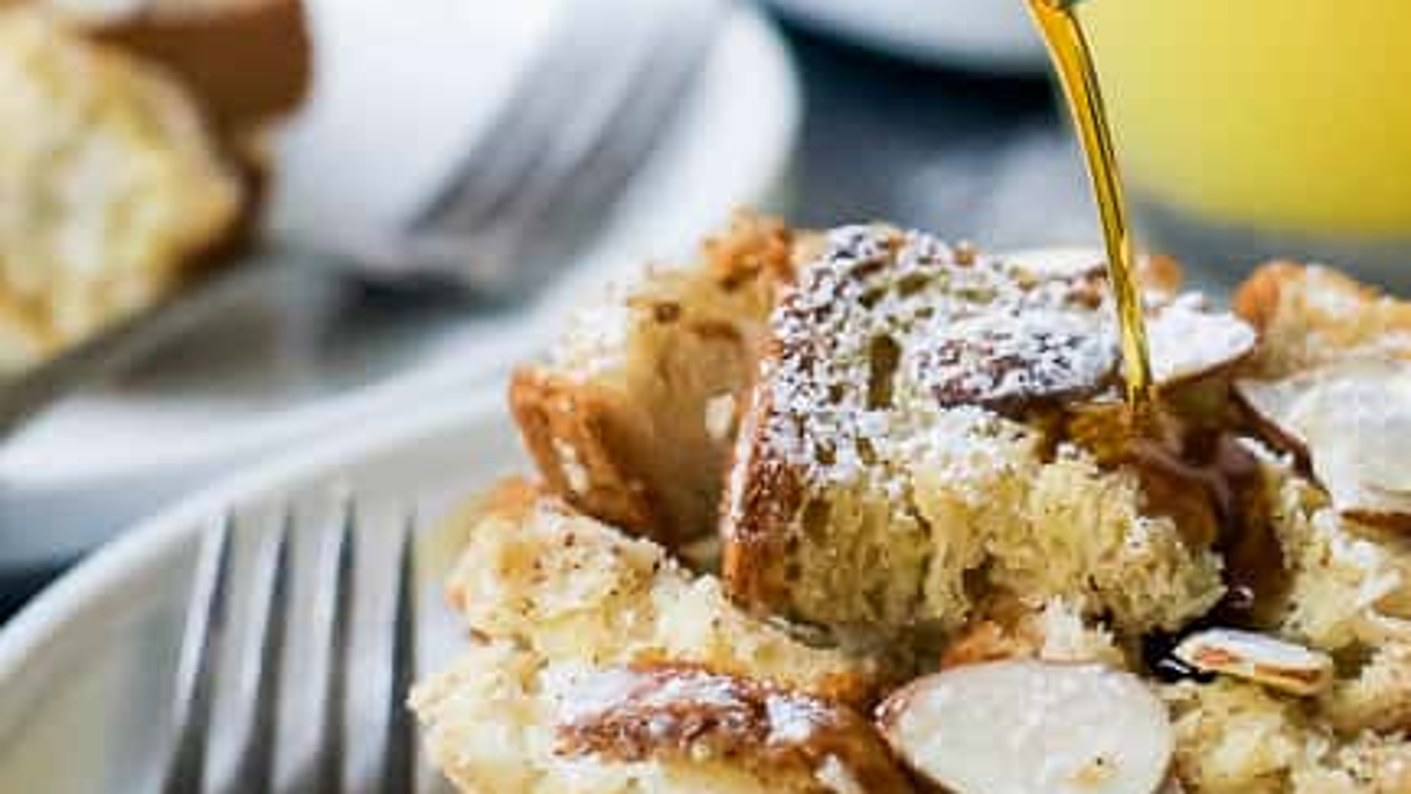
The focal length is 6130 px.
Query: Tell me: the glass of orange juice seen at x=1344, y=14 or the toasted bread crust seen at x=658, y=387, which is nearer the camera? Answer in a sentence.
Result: Between the glass of orange juice seen at x=1344, y=14 and the toasted bread crust seen at x=658, y=387, the one closer to the camera is the toasted bread crust.
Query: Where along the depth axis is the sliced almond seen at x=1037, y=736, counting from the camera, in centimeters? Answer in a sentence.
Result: Seen from the camera, the sliced almond seen at x=1037, y=736 lies at a depth of 44.0 cm.
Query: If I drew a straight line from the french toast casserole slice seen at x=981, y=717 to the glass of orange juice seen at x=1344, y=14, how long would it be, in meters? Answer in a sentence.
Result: In the real scene, the french toast casserole slice seen at x=981, y=717 and the glass of orange juice seen at x=1344, y=14 are separated by 0.160 m, point to point.
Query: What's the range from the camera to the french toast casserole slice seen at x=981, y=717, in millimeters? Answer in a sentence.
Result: Relative to the camera, the french toast casserole slice seen at x=981, y=717 sits at a depth of 441 mm.
